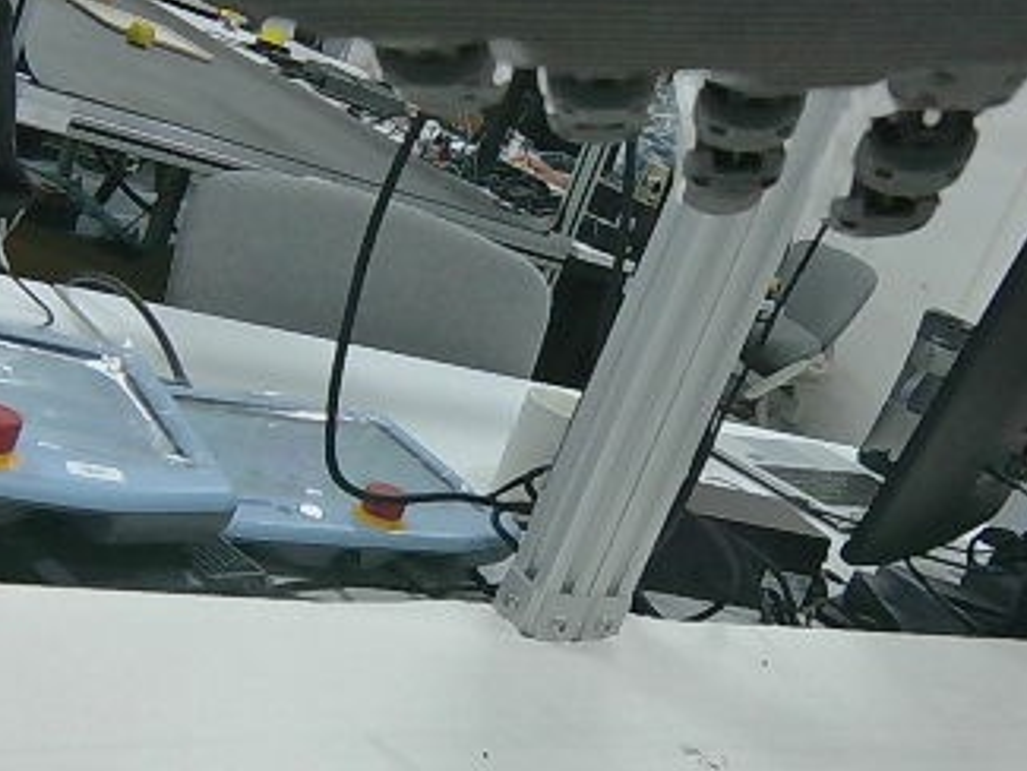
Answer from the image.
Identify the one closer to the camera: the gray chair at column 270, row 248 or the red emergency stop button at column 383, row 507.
The red emergency stop button
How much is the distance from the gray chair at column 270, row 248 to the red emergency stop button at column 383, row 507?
About 63.3 cm
